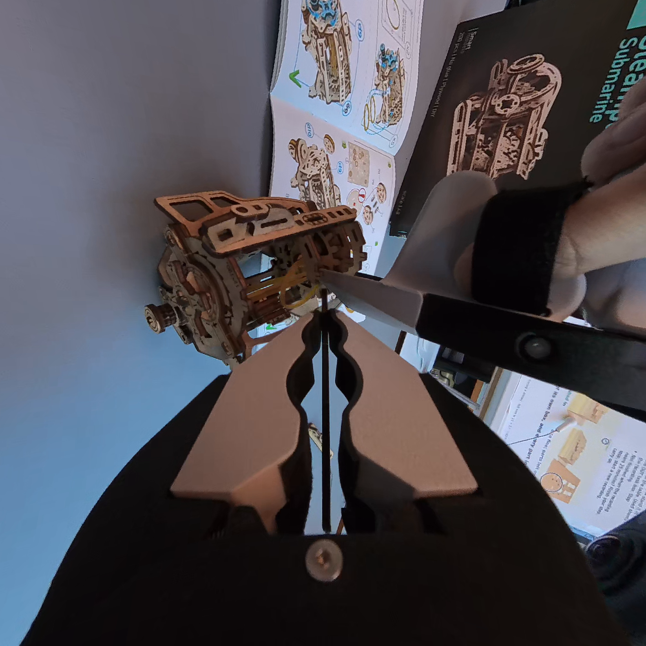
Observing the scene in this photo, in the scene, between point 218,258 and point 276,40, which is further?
point 276,40

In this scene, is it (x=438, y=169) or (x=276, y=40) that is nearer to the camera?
(x=276, y=40)

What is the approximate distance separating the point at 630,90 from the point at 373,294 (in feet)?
0.334

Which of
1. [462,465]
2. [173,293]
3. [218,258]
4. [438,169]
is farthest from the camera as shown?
[438,169]

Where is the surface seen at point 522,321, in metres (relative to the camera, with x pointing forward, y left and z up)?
(0.087, -0.055, 0.000)

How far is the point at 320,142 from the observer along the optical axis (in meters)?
0.213

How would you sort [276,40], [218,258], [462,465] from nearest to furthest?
[462,465] < [218,258] < [276,40]

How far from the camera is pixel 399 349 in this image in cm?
42.8

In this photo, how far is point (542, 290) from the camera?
0.090 meters

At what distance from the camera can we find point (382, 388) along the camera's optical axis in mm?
89

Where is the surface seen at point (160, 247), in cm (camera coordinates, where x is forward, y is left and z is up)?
(15.7, 7.9, 3.6)

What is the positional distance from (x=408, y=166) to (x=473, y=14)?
16.3cm

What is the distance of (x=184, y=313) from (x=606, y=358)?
5.43 inches

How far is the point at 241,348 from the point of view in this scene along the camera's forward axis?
0.418 feet

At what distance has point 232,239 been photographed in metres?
0.110

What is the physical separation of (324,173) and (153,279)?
0.132 metres

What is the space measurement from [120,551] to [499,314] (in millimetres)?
104

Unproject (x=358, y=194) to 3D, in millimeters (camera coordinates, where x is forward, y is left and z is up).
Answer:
(256, -28, 100)

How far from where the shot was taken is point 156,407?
178 millimetres

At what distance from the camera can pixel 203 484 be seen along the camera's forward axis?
0.064 m

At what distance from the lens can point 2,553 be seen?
13.9 centimetres

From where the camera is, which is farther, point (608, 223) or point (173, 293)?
point (173, 293)

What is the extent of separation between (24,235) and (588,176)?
20.0cm
